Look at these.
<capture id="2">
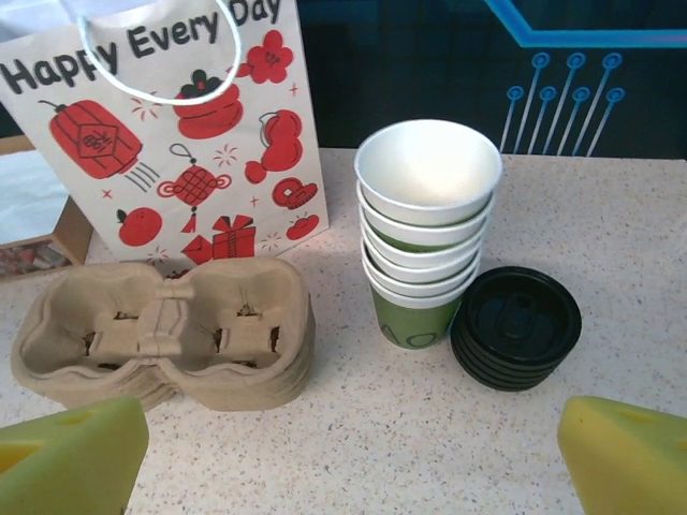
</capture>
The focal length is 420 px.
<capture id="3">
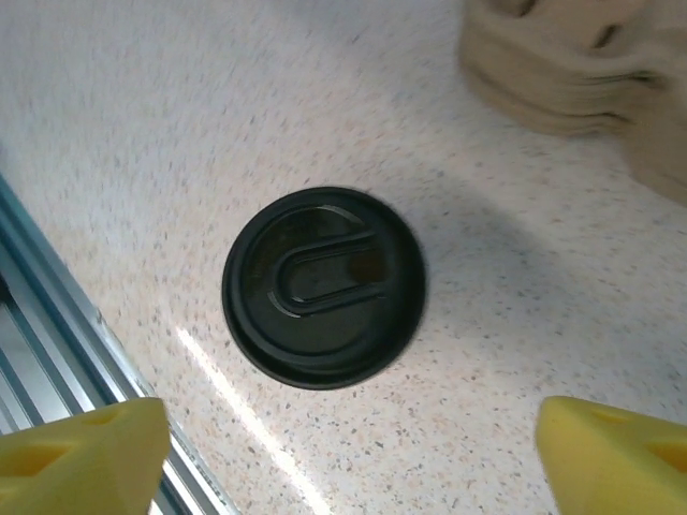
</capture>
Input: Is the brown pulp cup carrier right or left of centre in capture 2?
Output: left
